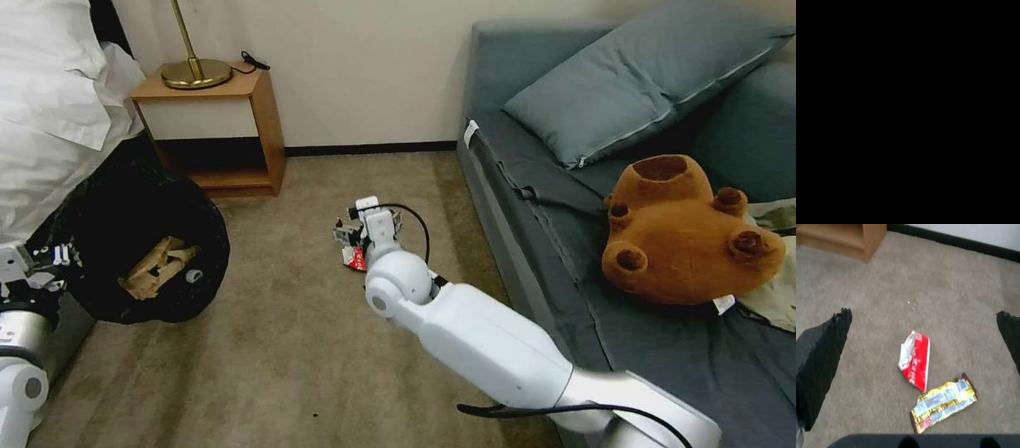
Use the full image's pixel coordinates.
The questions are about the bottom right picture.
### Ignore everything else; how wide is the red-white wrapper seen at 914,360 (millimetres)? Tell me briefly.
To fit around the red-white wrapper seen at 914,360, the fingers should spread 94 mm.

